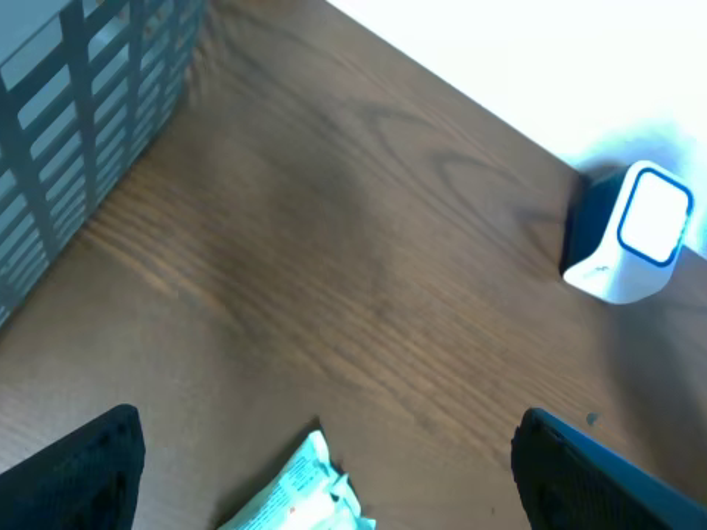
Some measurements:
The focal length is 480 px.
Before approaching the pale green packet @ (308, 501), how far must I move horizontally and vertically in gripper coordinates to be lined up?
Go 1.0 cm left and 22.0 cm down.
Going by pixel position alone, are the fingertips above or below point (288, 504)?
In the photo, the fingertips are above point (288, 504).
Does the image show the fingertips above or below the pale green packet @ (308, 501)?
In the image, the fingertips are above the pale green packet @ (308, 501).
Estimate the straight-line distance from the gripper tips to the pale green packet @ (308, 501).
26.8 cm in a straight line.
